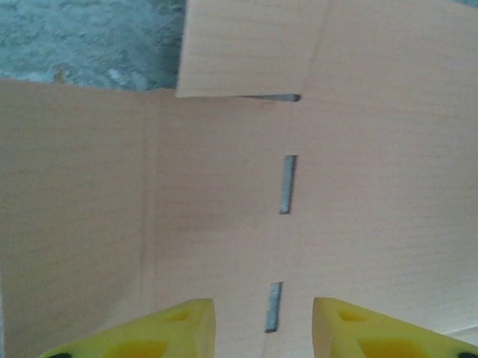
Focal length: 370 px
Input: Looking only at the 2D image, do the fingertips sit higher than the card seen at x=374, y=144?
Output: No.
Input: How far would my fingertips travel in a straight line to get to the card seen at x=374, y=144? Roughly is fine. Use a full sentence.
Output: The distance separating the card seen at x=374, y=144 from the fingertips is 8 centimeters.
